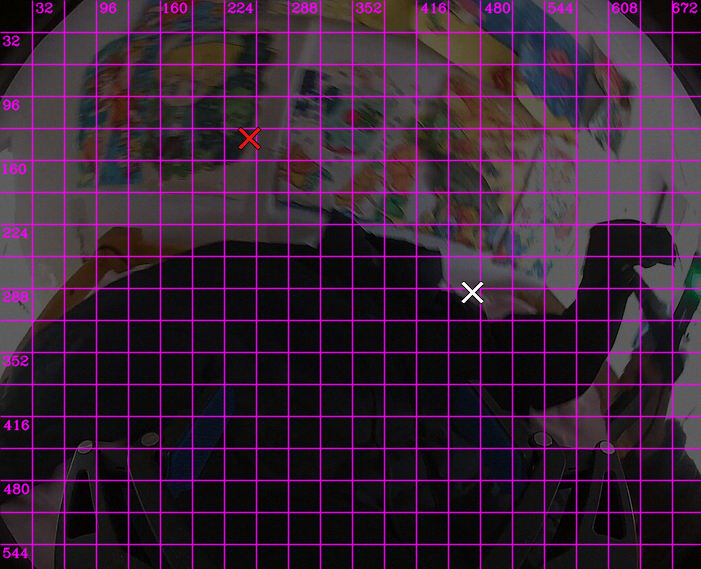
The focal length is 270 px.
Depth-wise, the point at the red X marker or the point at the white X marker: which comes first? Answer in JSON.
{"answer": "point at the red X marker"}
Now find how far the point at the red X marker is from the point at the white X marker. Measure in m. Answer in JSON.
{"answer_m": 0.558}
